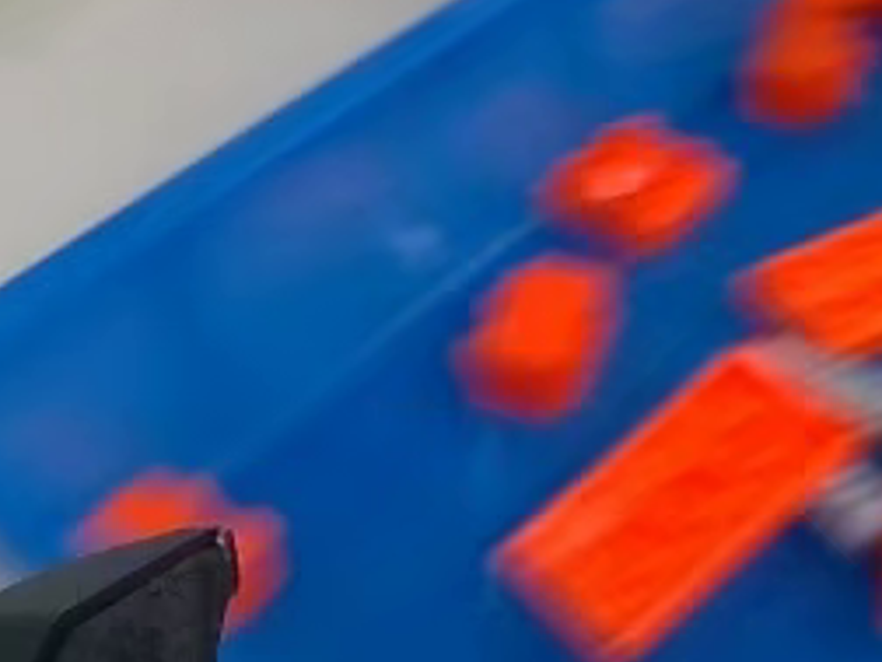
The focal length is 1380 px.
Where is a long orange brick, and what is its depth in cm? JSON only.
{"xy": [631, 548], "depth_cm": 24.6}
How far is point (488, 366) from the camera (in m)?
0.276
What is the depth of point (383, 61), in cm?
26.4
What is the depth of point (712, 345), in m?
0.294
